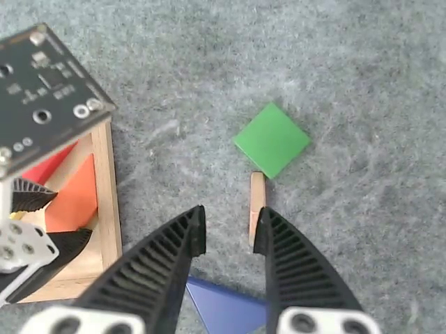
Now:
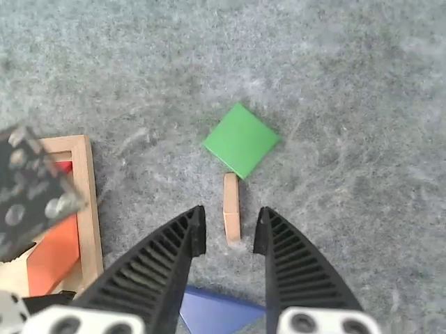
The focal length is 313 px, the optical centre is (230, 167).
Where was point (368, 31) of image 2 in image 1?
[408, 40]
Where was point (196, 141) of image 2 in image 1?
[226, 137]
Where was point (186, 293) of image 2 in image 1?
[205, 289]
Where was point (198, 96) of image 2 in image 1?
[231, 92]
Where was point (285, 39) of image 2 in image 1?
[322, 41]
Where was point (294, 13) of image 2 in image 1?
[334, 16]
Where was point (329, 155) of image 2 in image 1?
[358, 162]
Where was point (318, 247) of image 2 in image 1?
[339, 252]
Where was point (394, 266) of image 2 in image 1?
[414, 278]
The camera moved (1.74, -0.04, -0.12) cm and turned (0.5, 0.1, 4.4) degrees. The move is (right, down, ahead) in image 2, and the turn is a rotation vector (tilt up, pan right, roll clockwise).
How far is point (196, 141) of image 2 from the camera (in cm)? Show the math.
Match in image 1: (226, 137)
Lens distortion: small
Without the rotation = (226, 137) rotated by (-0.5, -0.1, -4.4) degrees = (223, 140)
Parallax in x = 223 − 196 = 27 px
Pixels from centre = 223 − 230 = -7 px
Depth = (focal length × move right − pixels from centre × move ahead) / parallax = (313 × 1.74 − (-7) × (-0.12)) / 27 = (544.62 − 0.84) / 27 = 543.78 / 27 = 20.1 cm
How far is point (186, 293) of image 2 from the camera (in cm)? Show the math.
Match in image 1: (205, 289)
Lens distortion: small
Without the rotation = (205, 289) rotated by (-0.5, -0.1, -4.4) degrees = (214, 294)
Parallax in x = 214 − 186 = 28 px
Pixels from centre = 214 − 230 = -16 px
Depth = (focal length × move right − pixels from centre × move ahead) / parallax = (313 × 1.74 − (-16) × (-0.12)) / 28 = (544.62 − 1.92) / 28 = 542.7 / 28 = 19.4 cm
